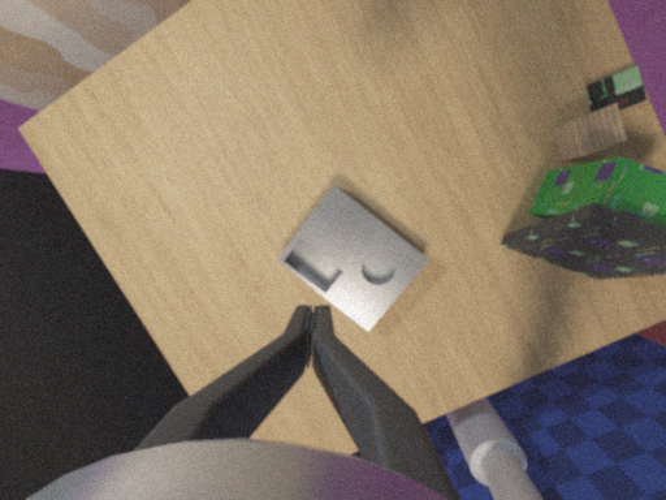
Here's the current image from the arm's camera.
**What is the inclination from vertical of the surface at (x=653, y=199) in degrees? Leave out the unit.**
90

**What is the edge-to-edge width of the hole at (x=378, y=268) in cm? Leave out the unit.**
5

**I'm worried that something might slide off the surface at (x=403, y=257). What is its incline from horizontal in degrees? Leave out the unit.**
0

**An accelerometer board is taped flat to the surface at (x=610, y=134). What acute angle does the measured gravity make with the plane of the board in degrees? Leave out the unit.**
90

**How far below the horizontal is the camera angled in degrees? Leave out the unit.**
81

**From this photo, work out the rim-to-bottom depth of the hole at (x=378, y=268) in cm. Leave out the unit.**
2

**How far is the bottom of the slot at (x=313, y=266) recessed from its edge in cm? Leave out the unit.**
3

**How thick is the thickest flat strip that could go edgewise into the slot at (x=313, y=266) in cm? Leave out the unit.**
4

